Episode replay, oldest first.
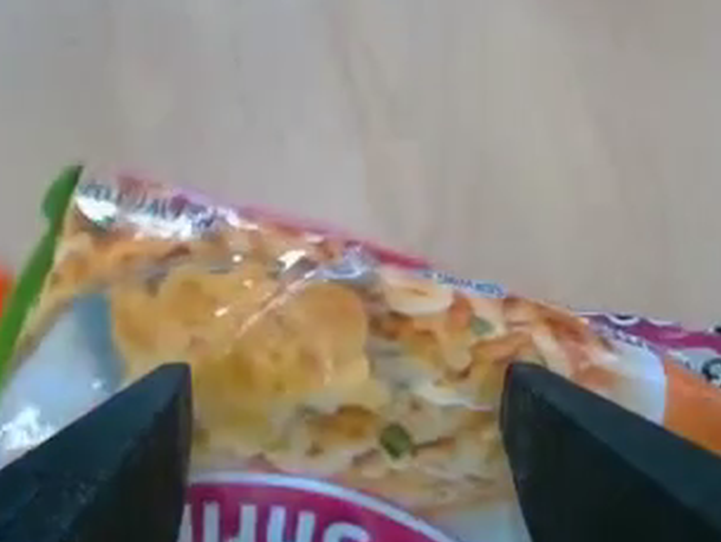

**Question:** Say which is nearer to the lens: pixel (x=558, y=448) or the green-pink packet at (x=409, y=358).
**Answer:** pixel (x=558, y=448)

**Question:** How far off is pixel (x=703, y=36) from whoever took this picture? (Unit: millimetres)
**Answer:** 151mm

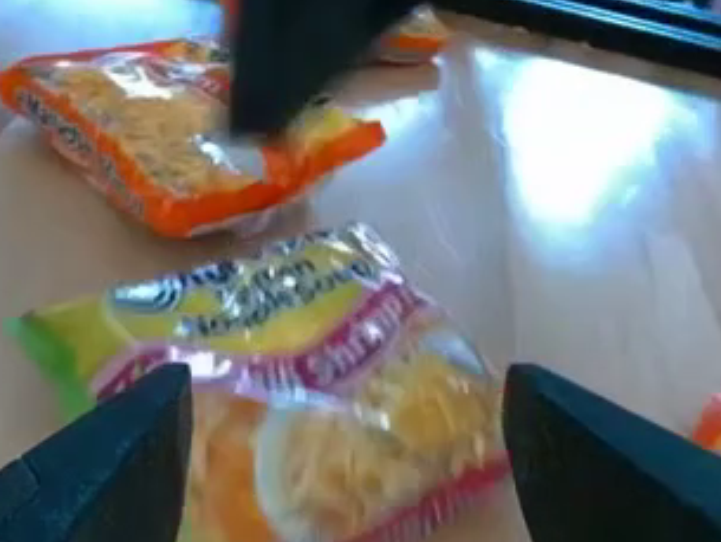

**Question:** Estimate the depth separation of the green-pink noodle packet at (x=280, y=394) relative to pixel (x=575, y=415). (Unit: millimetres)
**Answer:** 120mm

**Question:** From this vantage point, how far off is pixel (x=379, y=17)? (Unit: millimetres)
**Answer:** 187mm

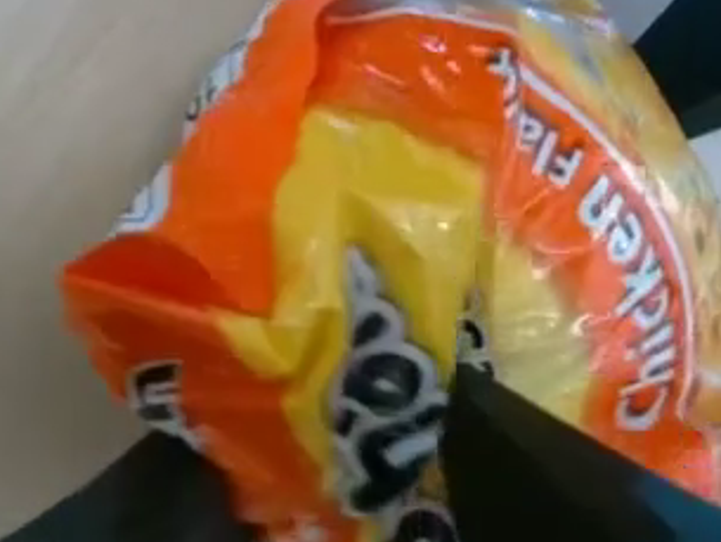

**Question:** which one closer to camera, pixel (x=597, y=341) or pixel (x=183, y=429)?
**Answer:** pixel (x=183, y=429)

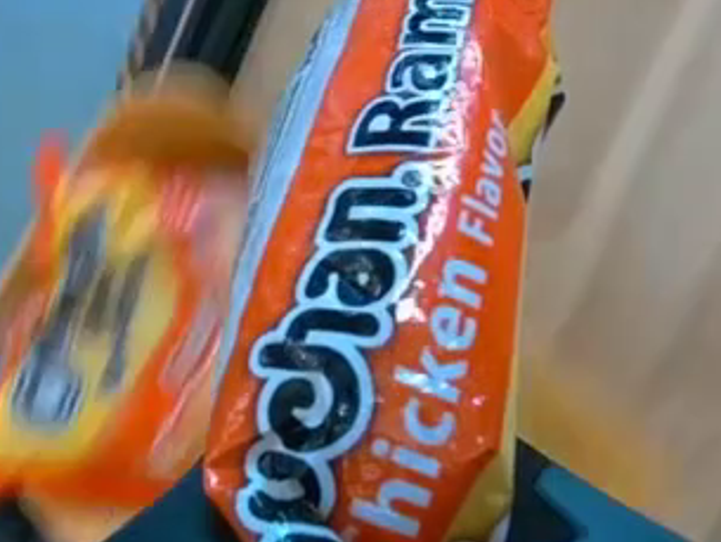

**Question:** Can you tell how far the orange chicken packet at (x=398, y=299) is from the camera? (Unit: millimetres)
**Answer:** 70mm

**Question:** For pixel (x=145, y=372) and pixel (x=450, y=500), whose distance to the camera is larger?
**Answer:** pixel (x=145, y=372)

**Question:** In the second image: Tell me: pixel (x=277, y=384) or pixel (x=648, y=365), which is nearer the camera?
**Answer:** pixel (x=277, y=384)

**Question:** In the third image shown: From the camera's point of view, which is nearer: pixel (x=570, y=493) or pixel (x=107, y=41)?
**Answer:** pixel (x=570, y=493)

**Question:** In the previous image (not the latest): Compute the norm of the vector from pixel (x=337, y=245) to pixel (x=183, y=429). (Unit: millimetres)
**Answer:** 24mm

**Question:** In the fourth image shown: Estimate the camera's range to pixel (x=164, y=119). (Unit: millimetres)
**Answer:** 259mm

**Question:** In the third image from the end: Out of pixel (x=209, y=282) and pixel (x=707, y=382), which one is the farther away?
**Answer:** pixel (x=707, y=382)

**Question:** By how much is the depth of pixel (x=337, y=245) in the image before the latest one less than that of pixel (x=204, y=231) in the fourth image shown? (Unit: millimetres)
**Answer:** 177mm

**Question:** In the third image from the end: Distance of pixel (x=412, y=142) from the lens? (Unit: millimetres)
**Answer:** 414mm

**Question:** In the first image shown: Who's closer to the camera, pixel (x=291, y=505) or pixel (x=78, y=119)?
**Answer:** pixel (x=291, y=505)

